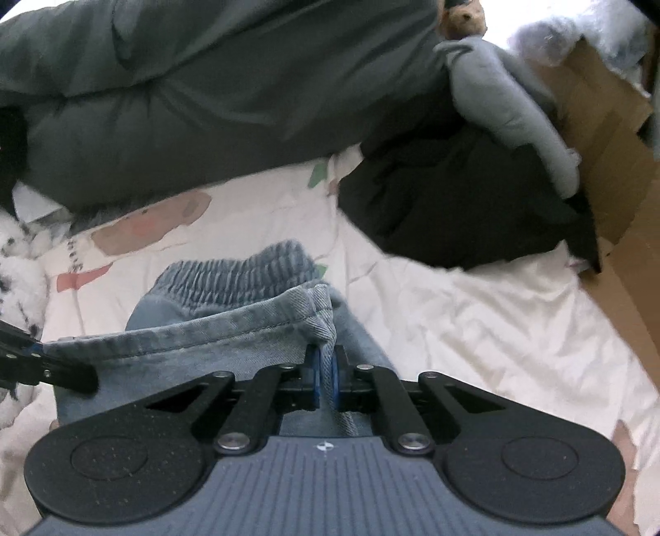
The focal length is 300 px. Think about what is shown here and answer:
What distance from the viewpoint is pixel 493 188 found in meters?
0.28

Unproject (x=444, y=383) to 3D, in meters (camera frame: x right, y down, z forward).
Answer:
(0.036, 0.032, 0.084)

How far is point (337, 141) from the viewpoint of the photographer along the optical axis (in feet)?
1.35

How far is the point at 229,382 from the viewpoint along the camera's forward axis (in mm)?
84

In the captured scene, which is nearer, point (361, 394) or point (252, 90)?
point (361, 394)

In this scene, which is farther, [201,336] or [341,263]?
[341,263]

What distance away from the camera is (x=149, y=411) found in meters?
0.06

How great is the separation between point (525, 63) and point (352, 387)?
23.29 inches

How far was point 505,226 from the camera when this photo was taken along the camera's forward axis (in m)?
0.27

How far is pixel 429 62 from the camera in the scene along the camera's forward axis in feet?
1.07

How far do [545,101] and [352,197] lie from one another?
405 mm

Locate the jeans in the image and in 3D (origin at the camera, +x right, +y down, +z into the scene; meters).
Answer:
(231, 325), at (-0.050, 0.025, 0.156)

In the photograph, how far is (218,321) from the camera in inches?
6.12

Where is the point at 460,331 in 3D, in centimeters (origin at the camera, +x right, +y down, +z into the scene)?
(12.6, 5.0, 26.1)

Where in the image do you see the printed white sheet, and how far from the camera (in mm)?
(474, 330), 261 mm

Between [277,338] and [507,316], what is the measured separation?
0.24m

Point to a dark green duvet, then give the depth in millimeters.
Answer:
(206, 83), 327 millimeters

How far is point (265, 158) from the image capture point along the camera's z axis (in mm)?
426

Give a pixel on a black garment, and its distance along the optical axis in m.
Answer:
[453,205], 0.296 m

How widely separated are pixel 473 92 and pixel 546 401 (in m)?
0.36

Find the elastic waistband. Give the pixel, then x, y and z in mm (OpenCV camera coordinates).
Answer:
(231, 268), at (-65, -7, 205)

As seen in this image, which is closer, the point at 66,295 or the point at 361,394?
the point at 361,394
